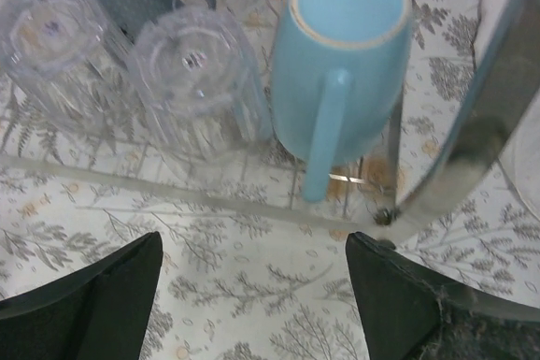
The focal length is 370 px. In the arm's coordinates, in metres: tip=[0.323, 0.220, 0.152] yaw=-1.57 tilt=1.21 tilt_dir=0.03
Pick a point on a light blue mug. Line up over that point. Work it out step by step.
Light blue mug: pixel (342, 61)
Going straight down, the gripper lands at: (271, 280)
Offset right in the image ≈ 0.041 m
Offset up in the image ≈ 0.083 m
Image right, in the arm's axes = (cos(yaw), sin(yaw)) = (cos(-1.57), sin(-1.57)) = (0.001, -1.000)
Image up, in the arm's axes = (-sin(yaw), cos(yaw)) = (1.000, 0.001)
Move = offset right · image right + offset up · image up = 0.041 · (0.001, -1.000) + 0.083 · (1.000, 0.001) = (0.083, -0.041) m
Goal = tip + move = (0.323, 0.220) + (0.083, -0.041) = (0.406, 0.179) m
Distance to move = √(0.083² + (-0.041)²) = 0.093 m
Already lined up (within 0.02 m)? 0.093 ≥ 0.02, so no
